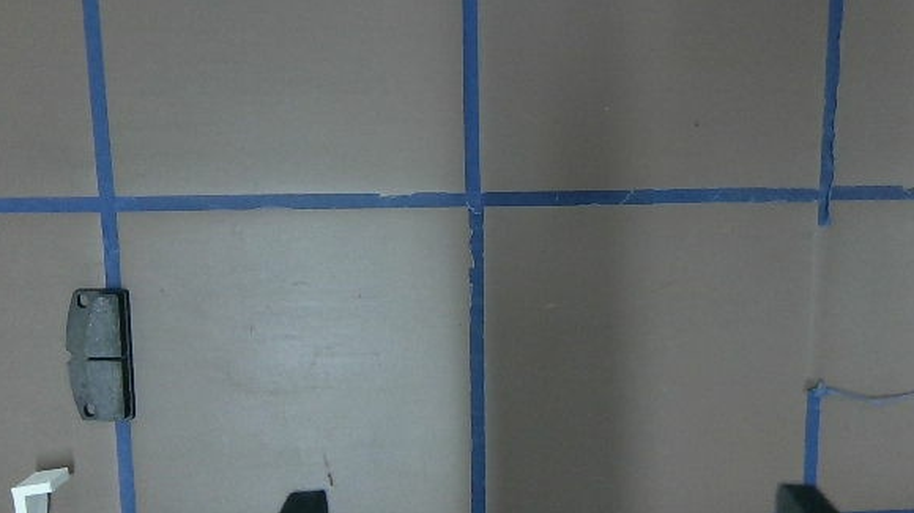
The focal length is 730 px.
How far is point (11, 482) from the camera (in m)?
0.496
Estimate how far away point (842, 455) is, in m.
0.528
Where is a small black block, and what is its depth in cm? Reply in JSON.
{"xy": [101, 353], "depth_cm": 48.1}
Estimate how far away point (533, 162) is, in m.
0.489
